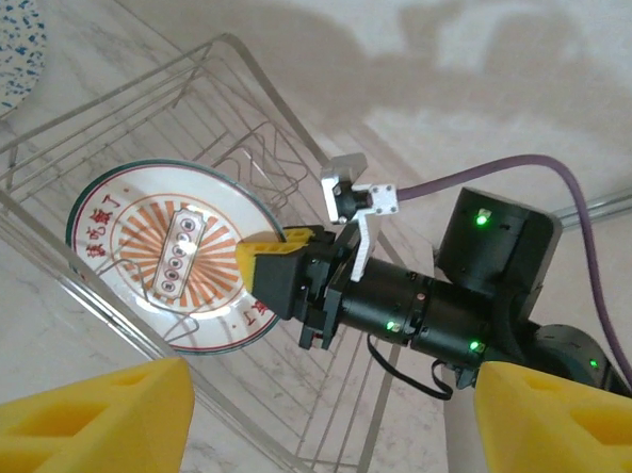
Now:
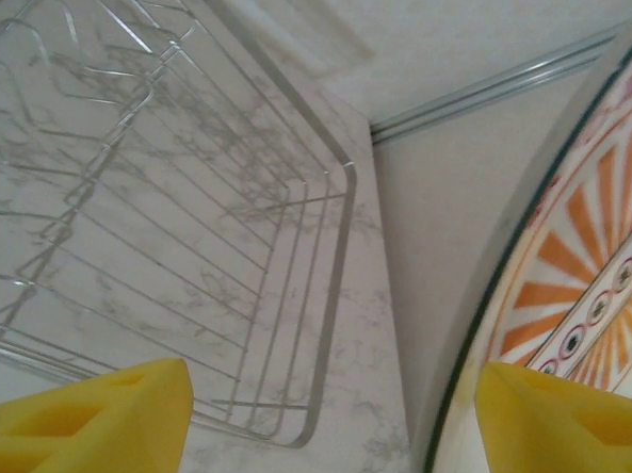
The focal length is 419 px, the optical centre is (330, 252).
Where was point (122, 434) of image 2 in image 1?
on the gripper
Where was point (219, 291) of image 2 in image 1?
[297, 365]
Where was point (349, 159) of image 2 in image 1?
hidden
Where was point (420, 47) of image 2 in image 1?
hidden
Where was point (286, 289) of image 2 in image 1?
[349, 375]
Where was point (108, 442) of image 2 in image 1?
on the gripper
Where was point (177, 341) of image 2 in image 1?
[262, 397]
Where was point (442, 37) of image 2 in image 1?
[493, 185]
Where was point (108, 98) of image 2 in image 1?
hidden
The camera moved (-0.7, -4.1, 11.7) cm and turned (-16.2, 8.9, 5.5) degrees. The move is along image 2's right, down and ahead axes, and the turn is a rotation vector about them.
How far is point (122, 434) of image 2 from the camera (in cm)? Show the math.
Match in image 1: it moves with the camera, so can't triangulate
Depth by eye ≈ 6.7 cm
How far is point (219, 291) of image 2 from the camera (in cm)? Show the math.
Match in image 1: (297, 365)
Lens distortion: small
Corrected for the turn = (297, 365) rotated by (16.2, -8.9, -5.5) degrees = (238, 251)
Shift in y = 251 - 291 = -40 px
Pixels from centre = 251 - 252 = -1 px
Depth = (focal length * move down - pixels from centre * move ahead) / shift = (419 * (-4.1) - (-1) * 11.7) / (-40) = (-1717.9 - (-11.7)) / (-40) = -1706.2 / (-40) = 42.7 cm
